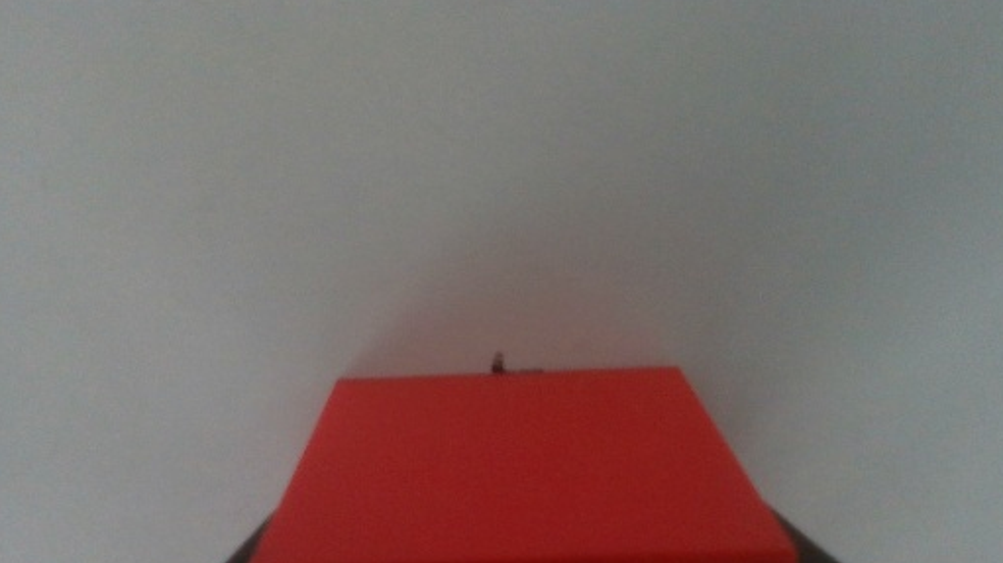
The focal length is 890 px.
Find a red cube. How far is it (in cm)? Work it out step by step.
Pixel: (523, 530)
Endpoints: (265, 531), (786, 531)
Size in pixels = 786 - 265 = 521 px
Actual size ≈ 5.2 cm
Depth = focal length × actual size / size in pixels = 890 × 5.2 / 521 = 8.9 cm
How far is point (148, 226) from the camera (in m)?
0.119
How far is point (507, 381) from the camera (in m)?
0.126
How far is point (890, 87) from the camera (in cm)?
12.2
